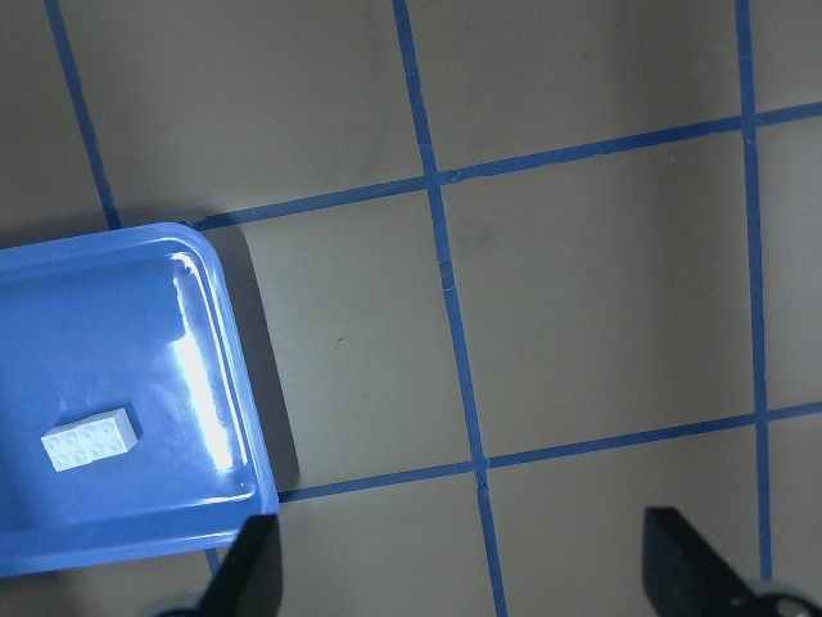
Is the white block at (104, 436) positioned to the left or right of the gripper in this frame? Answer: Left.
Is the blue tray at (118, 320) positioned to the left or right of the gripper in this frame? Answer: Left.
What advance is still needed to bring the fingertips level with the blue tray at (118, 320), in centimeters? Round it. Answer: 32 centimeters.
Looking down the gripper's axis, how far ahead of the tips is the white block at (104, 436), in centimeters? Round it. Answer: 31 centimeters.
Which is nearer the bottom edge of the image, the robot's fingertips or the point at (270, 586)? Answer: The point at (270, 586).
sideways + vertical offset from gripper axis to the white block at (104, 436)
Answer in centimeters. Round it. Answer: 26 centimeters left; 8 centimeters down.
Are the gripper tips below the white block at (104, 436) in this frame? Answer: Yes.
